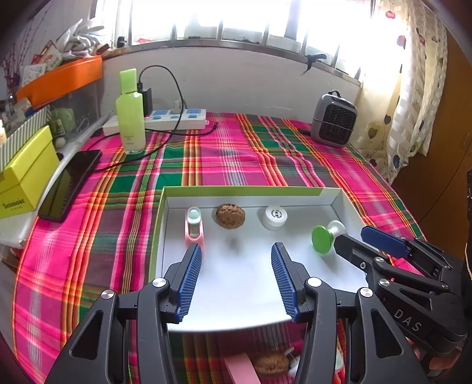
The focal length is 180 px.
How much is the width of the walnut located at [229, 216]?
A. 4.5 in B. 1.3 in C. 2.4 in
B.
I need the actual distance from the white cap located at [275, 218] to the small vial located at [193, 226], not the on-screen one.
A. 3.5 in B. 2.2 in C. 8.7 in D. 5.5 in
A.
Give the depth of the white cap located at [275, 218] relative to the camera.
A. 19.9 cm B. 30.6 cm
A.
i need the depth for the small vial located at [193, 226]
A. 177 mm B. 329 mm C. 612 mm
A.
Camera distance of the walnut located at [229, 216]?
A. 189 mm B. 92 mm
A.
